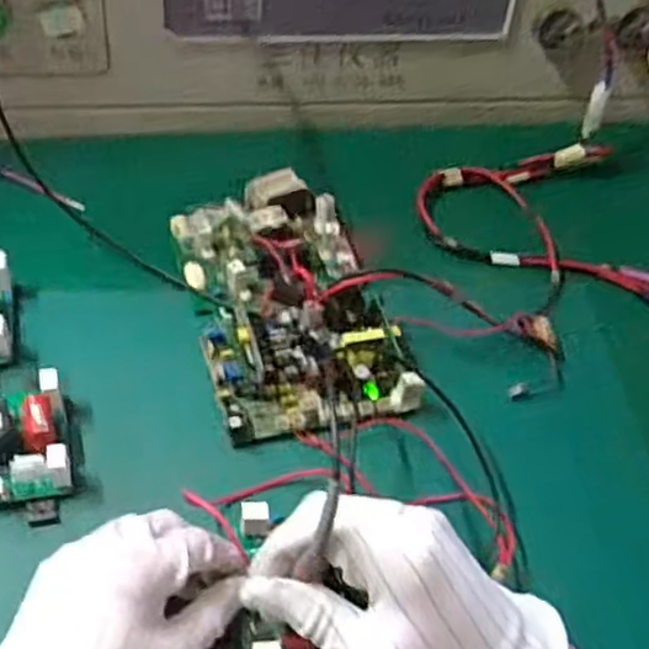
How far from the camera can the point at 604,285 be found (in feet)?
1.953

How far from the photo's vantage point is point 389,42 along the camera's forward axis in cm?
64.6

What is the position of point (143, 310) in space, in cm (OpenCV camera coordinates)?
(-12.6, -0.7, 53.7)

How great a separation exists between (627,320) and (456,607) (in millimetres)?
323

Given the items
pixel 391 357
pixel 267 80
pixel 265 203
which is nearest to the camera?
pixel 391 357

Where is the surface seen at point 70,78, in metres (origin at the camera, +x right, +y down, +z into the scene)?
(-0.191, -0.179, 0.597)

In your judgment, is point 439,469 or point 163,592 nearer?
point 163,592

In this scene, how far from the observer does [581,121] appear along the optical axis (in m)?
0.661

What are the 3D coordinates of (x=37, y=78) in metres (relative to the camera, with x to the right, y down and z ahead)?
(-0.213, -0.177, 0.589)

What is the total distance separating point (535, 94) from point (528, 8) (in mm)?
62

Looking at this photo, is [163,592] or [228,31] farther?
[228,31]

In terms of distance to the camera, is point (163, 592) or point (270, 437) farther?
point (270, 437)

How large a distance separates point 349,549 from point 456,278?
338mm

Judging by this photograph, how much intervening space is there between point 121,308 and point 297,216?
141 millimetres

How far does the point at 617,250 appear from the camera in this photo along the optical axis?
0.857 m

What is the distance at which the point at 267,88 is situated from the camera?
64.3cm

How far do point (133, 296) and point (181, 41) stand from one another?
0.640ft

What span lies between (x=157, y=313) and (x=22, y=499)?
6.40 inches

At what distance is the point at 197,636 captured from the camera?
35.5 cm

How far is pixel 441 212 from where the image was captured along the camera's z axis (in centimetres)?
64.9

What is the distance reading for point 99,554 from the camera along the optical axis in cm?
35.2

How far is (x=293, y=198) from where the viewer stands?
1.911ft

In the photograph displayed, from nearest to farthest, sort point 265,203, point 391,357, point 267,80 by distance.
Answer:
point 391,357 < point 265,203 < point 267,80
